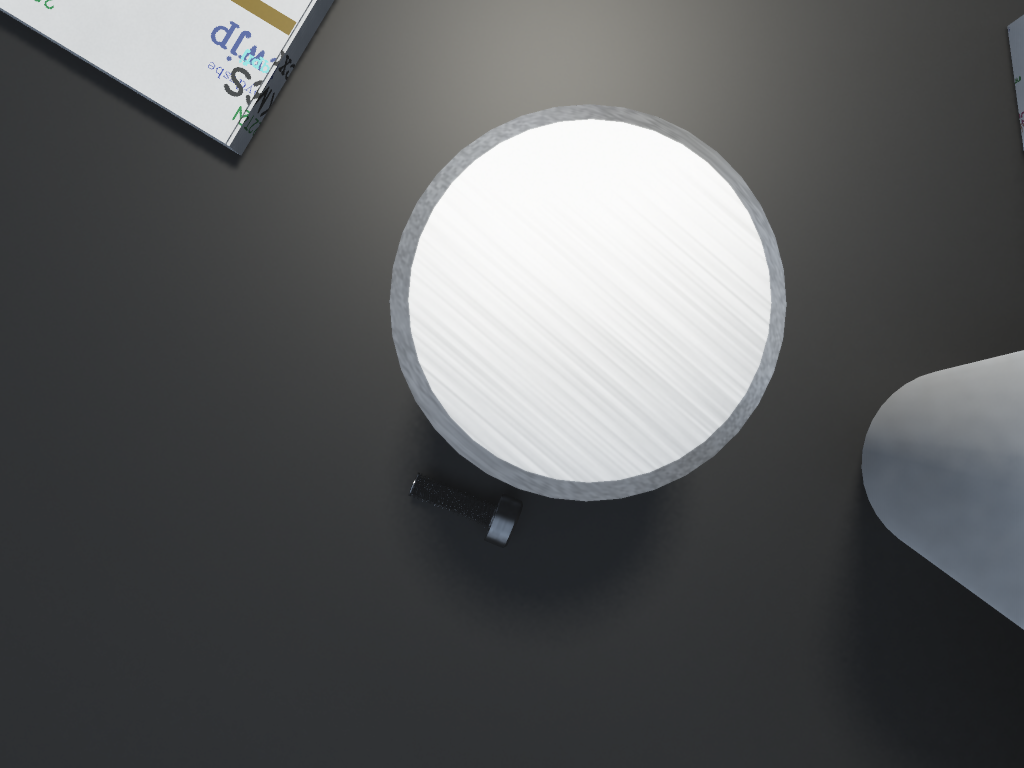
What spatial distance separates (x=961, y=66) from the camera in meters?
0.267

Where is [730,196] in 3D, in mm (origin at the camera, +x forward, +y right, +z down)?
(157, 40, -34)

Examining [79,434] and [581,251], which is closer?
[581,251]

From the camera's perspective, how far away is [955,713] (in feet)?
0.881

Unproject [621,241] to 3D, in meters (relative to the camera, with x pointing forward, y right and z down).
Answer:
(0.157, 0.020, -0.026)

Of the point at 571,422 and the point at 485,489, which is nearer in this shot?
the point at 571,422

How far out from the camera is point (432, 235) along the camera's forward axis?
0.516 feet

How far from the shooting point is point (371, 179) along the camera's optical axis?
0.267 meters

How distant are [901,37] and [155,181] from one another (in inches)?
9.22

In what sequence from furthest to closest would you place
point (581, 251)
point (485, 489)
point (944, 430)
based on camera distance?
point (485, 489)
point (944, 430)
point (581, 251)

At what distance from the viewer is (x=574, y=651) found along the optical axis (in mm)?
268

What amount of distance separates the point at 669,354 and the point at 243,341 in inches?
6.18

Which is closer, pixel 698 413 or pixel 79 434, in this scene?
pixel 698 413

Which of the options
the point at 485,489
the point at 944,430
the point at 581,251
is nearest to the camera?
the point at 581,251

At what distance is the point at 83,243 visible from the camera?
0.877 feet

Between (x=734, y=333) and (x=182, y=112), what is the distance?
183mm

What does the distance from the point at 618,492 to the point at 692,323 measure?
0.034 meters

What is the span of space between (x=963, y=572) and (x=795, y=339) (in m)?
0.088

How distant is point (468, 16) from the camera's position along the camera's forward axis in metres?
0.267

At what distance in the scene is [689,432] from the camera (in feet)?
0.517

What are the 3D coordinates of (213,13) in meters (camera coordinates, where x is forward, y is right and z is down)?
(0.255, -0.088, -0.109)

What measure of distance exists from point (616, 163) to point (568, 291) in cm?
2.5

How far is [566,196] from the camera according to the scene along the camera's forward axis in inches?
6.19
